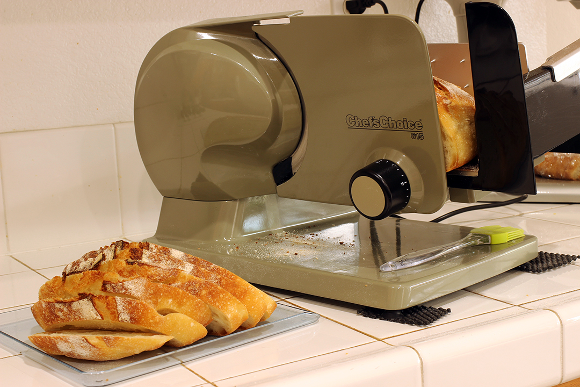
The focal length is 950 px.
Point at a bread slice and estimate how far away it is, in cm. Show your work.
Pixel: (116, 316)
Endpoints: (31, 308), (205, 329)
Apparent size = √((205 − 31)² + (329 − 308)²) = 175 px
Real size ≈ 13.4 cm
Distance = focal length × real size ÷ apparent size = 950 × 13.4 ÷ 175 = 72.7 cm
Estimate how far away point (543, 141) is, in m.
0.82
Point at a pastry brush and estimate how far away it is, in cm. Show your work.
Pixel: (446, 249)
Endpoints: (379, 269), (521, 229)
Apparent size = √((521 − 379)² + (269 − 229)²) = 148 px
Real size ≈ 13.6 cm
Distance = focal length × real size ÷ apparent size = 950 × 13.6 ÷ 148 = 87.3 cm
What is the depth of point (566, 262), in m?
0.91
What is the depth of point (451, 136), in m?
0.80
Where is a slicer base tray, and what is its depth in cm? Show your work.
Pixel: (357, 258)
Endpoints: (149, 241), (531, 258)
Apparent size = √((531 − 149)² + (258 − 241)²) = 382 px
Real size ≈ 35.3 cm
Distance = focal length × real size ÷ apparent size = 950 × 35.3 ÷ 382 = 87.8 cm
